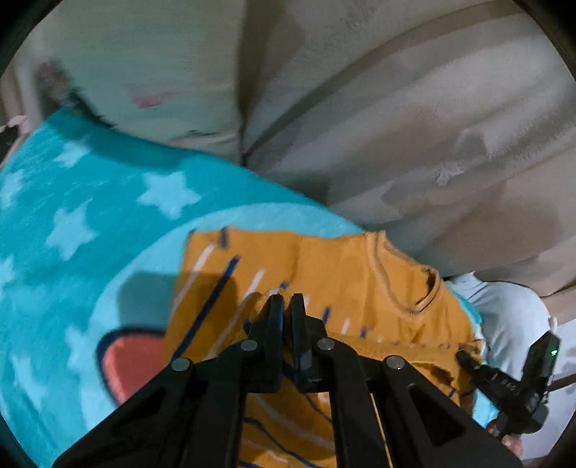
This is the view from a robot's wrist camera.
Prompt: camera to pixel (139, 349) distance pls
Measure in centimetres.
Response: That's 12.5 centimetres.

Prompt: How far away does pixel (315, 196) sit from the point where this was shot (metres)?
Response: 0.282 metres.

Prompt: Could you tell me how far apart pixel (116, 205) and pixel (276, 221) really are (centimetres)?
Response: About 15.5 centimetres.

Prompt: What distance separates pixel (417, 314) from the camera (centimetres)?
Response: It's roughly 22.0 centimetres from the lens.

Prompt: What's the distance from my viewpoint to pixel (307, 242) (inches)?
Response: The camera is 7.8 inches from pixel (307, 242).

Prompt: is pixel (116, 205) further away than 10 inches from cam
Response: no

